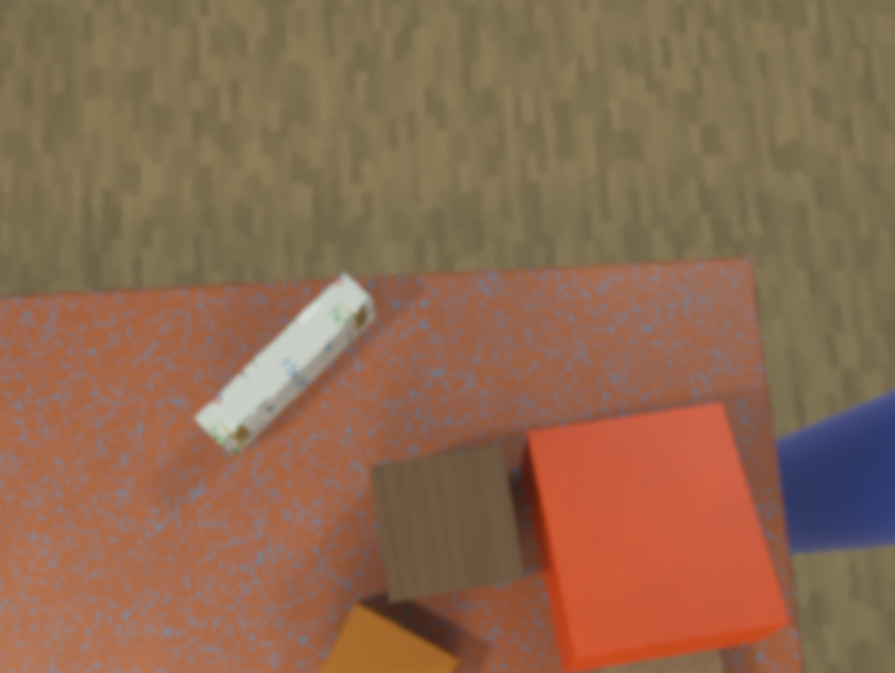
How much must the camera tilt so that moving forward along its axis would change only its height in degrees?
15

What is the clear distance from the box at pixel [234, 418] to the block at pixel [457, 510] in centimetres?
4.8

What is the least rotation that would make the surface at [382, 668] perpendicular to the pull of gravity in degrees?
0

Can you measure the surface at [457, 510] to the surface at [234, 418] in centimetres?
9.4

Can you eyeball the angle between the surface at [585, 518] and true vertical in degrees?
77

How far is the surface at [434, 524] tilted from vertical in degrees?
90

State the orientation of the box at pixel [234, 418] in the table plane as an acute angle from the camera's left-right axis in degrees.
46

